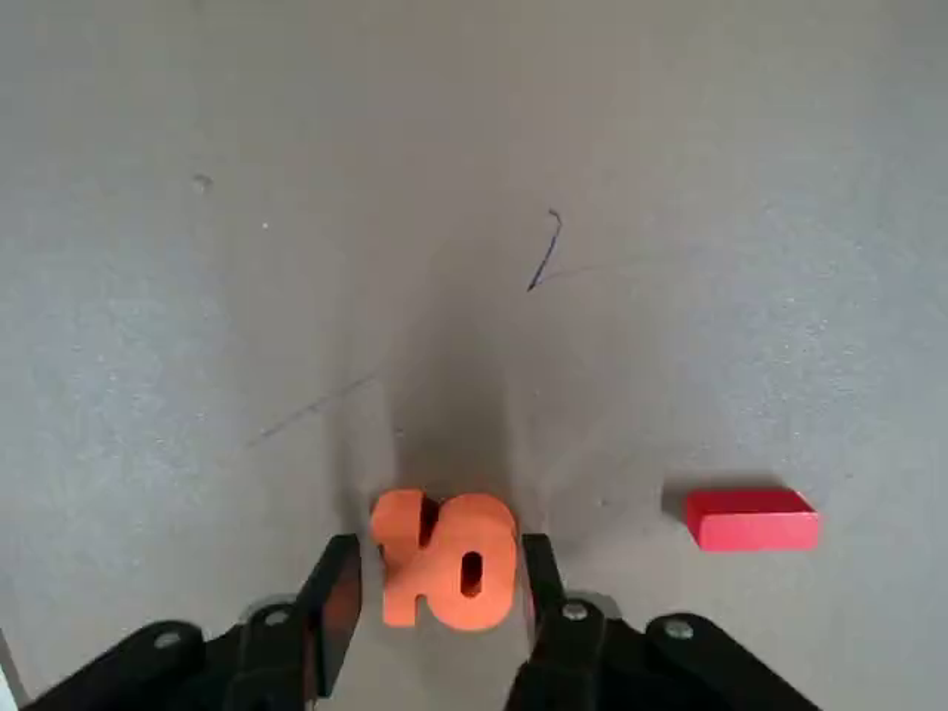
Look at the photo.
Input: depth of the red block
Use centimetres. A rough figure will do.
Output: 15cm.
Input: Does the red block stretch wider than 3cm? Write 1 for yes and 0 for no.
Output: 0
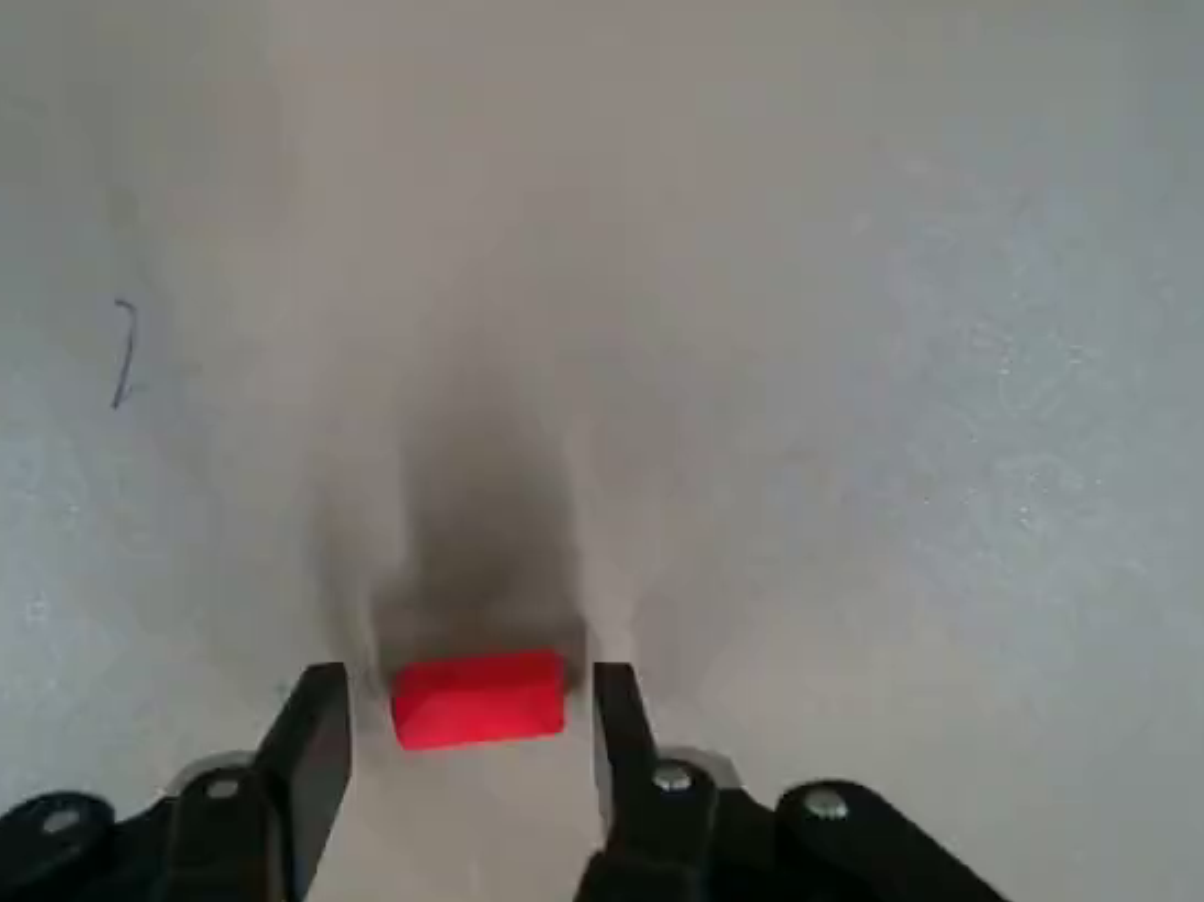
Input: depth of the red block
Use centimetres. A rough figure will do.
Output: 16cm.
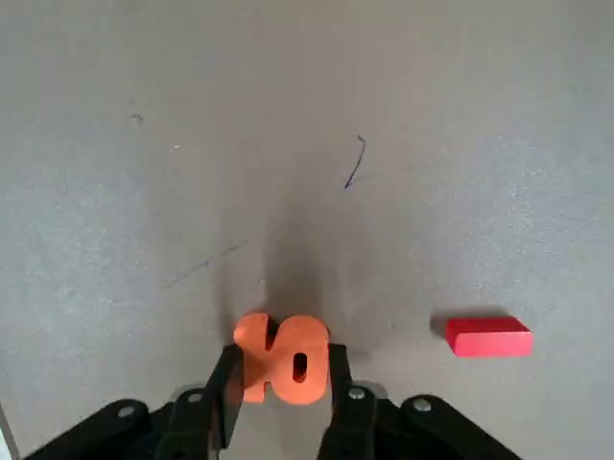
Input: depth of the red block
Use centimetres. A rough figure will do.
Output: 15cm.
